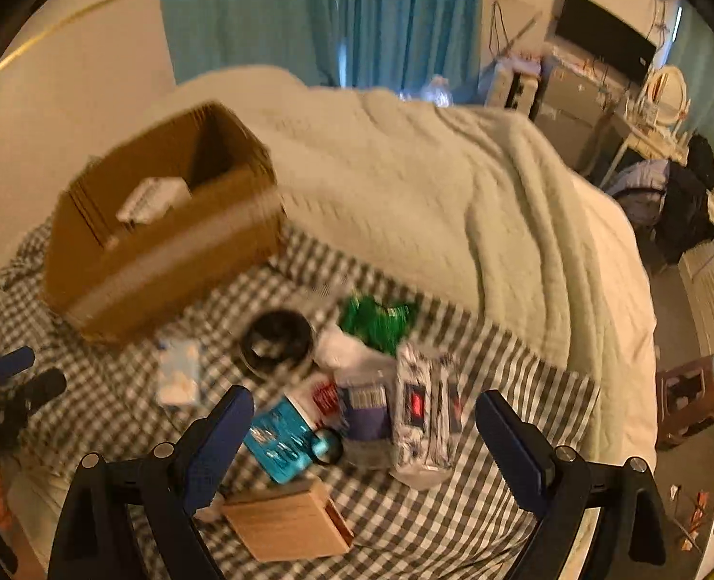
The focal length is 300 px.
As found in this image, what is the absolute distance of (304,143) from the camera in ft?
1.661

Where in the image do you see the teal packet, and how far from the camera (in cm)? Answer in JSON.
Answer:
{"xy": [277, 439], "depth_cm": 24.6}

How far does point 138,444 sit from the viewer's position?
22.6 centimetres

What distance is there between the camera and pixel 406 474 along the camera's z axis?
19.8 cm

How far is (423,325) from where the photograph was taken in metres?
0.323

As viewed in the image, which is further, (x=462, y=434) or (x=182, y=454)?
(x=462, y=434)

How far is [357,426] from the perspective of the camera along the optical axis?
0.226m

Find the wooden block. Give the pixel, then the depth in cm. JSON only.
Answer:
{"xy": [289, 525], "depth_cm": 18.5}

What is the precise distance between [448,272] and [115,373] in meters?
0.423

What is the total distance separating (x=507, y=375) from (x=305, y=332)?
225 millimetres

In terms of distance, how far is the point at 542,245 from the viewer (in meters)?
0.366

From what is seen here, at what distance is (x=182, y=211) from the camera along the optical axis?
0.217 m

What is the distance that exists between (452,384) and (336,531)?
16.6cm

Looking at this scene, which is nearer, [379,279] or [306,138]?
[379,279]

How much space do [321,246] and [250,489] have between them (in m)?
0.285

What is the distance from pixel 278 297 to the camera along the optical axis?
0.349 m

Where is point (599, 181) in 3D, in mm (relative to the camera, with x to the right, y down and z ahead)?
(1648, -782, 1424)

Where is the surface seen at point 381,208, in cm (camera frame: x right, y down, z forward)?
(3.3, -11.0, 39.0)
